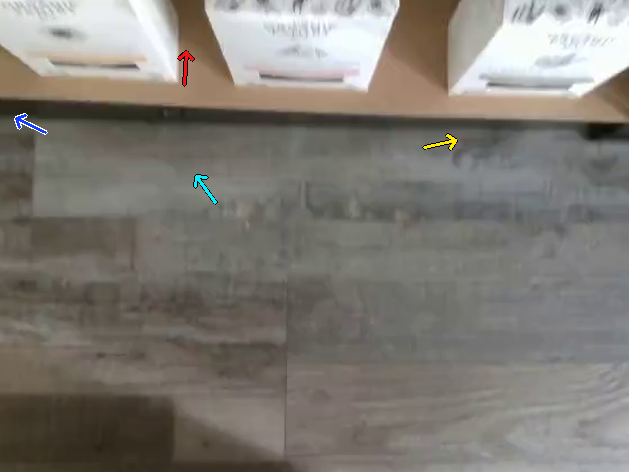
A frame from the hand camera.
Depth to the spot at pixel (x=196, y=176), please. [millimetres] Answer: about 674 mm
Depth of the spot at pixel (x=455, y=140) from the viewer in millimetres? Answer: about 684 mm
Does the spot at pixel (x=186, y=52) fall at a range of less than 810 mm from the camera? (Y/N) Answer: Y
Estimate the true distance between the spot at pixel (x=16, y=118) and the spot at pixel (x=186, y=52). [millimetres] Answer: about 193 mm
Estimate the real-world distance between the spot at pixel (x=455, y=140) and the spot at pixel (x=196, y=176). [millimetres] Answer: about 263 mm
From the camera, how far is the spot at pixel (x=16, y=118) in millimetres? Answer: about 672 mm
